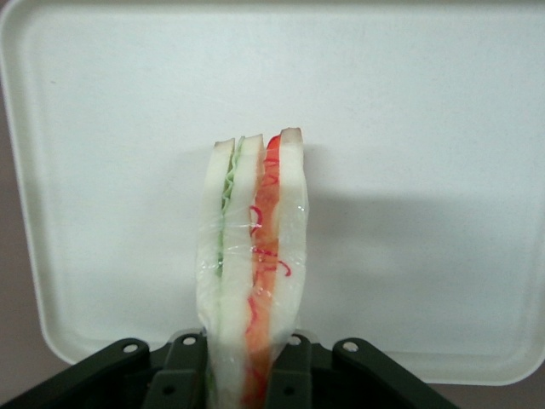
- What is the range offset of the spot at pixel (320,125) behind the spot at pixel (336,382)?
1. 4.6 inches
2. 7.9 inches
3. 2.7 inches
- 1. 4.6 inches
- Where along the depth axis is the spot at pixel (279,262), counting from the camera?
1. 5.4 inches
2. 11.3 inches
3. 2.6 inches
4. 1.2 inches
- 1. 5.4 inches
- What is the depth value of the spot at pixel (329,216)?
1. 2.8 inches
2. 9.2 inches
3. 5.0 inches
4. 1.5 inches
- 2. 9.2 inches
- Where along the depth axis is the spot at pixel (183,308), counting from the camera?
1. 5.8 inches
2. 31.3 inches
3. 10.1 inches
4. 17.8 inches
- 3. 10.1 inches
- Tell me the distance from the viewpoint to the spot at pixel (374,118).
1. 4.2 inches
2. 8.7 inches
- 2. 8.7 inches
- In this photo, does the spot at pixel (234,91) lie less than 5 inches from the point the shot was taken from?
1. No
2. Yes
- 1. No
- In the actual world, the spot at pixel (374,118) is how far from the spot at pixel (336,382)?
1. 16.1 inches
2. 6.7 inches
3. 10.4 inches
4. 4.3 inches
- 2. 6.7 inches
- If I drew a straight line from the spot at pixel (234,91) to the spot at pixel (329,216), how long would it be?
1. 4.2 inches
2. 8.3 inches
- 1. 4.2 inches
